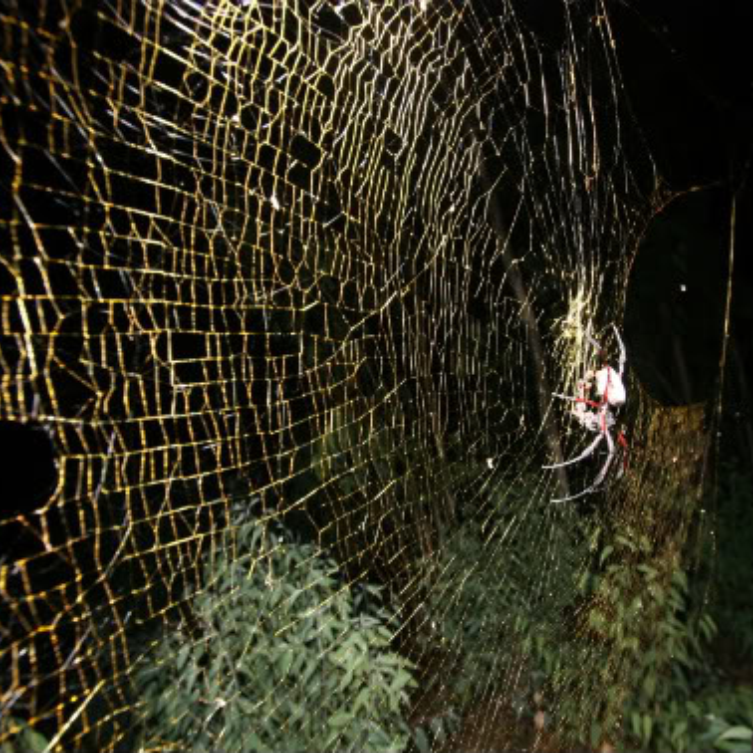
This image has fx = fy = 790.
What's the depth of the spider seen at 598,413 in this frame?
~414 millimeters
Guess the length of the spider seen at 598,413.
~90 millimeters
